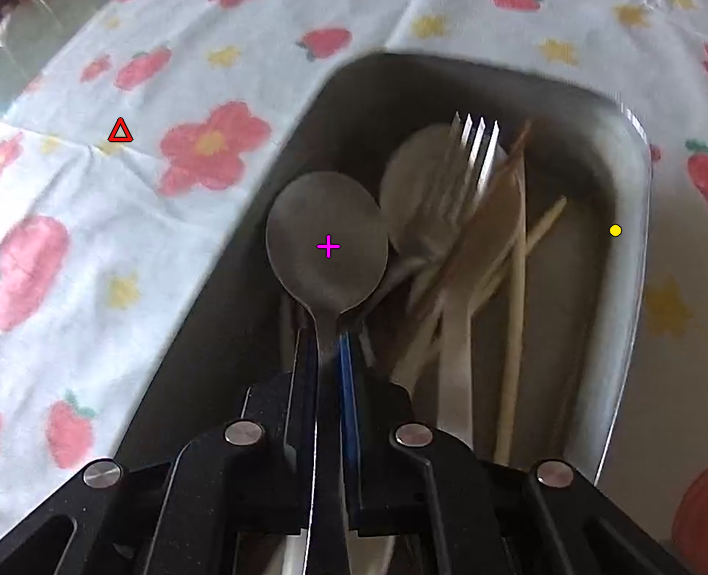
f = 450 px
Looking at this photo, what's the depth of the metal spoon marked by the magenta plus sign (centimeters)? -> 14.9 centimetres.
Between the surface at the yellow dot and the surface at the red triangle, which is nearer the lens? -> The surface at the yellow dot.
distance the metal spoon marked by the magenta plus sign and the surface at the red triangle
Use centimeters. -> 20.0 centimetres.
